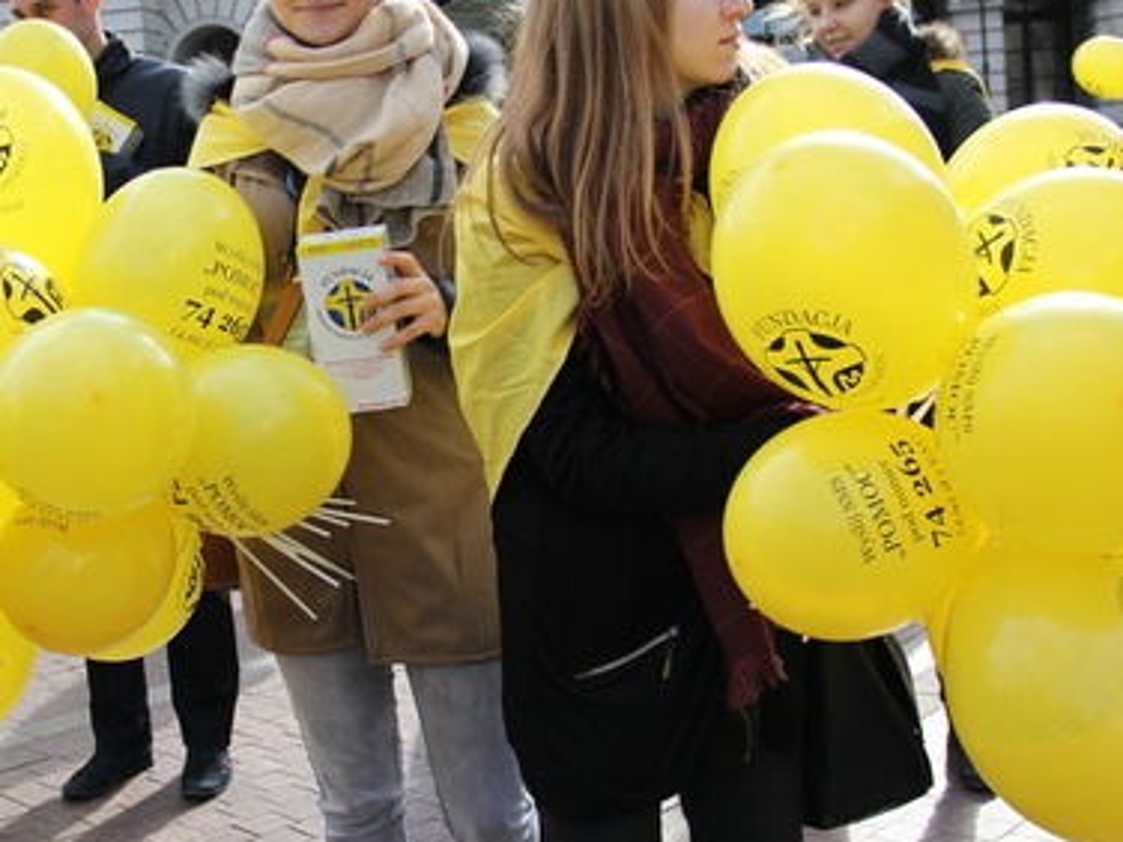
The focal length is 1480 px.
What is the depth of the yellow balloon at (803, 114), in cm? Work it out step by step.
Opposite edges: (709, 181), (937, 144)
Actual size ≈ 34.7 cm
Size in the image = √((937 − 709)² + (181 − 144)²) = 231 px
Depth = focal length × actual size ÷ size in the image = 1480 × 34.7 ÷ 231 = 222.3 cm
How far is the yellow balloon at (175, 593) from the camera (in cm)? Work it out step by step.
Opposite edges: (186, 515), (104, 662)
Actual size ≈ 31.8 cm
Size in the image = √((186 − 104)² + (662 − 515)²) = 168 px
Depth = focal length × actual size ÷ size in the image = 1480 × 31.8 ÷ 168 = 280.1 cm
